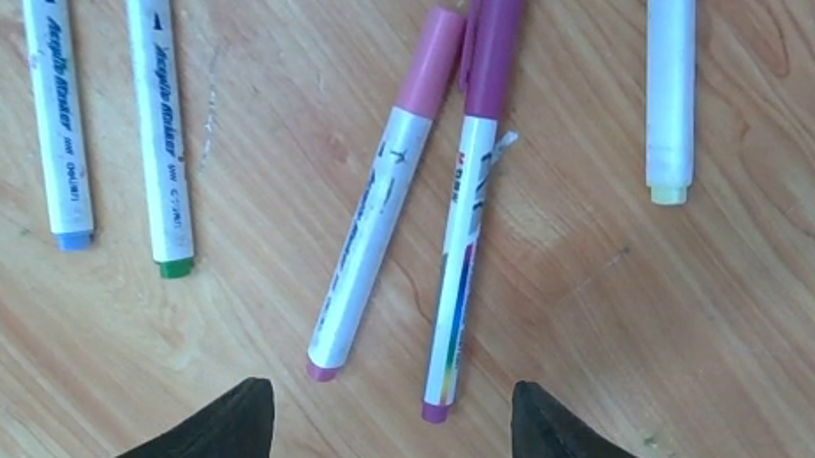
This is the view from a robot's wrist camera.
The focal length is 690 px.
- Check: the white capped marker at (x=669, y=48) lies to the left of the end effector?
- no
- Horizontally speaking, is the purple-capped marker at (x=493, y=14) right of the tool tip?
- yes
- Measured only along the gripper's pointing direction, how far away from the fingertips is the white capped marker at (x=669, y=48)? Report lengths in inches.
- 3.7 inches
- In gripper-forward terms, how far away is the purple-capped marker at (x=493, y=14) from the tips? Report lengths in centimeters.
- 10.5 centimeters
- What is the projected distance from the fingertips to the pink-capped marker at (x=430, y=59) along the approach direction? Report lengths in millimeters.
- 100 millimeters
